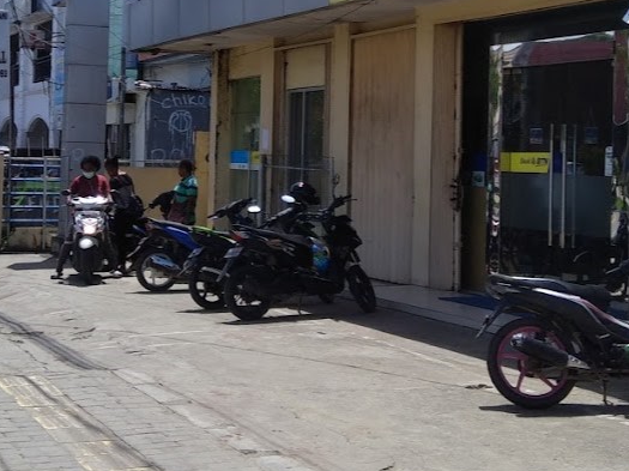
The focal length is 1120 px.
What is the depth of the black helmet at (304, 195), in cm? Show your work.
Endpoints: (288, 194), (318, 194)
Physical size ≈ 33.7 cm
Size in the image = 318 − 288 = 30 px
Distance = focal length × physical size ÷ size in the image = 1120 × 33.7 ÷ 30 = 1258.1 cm
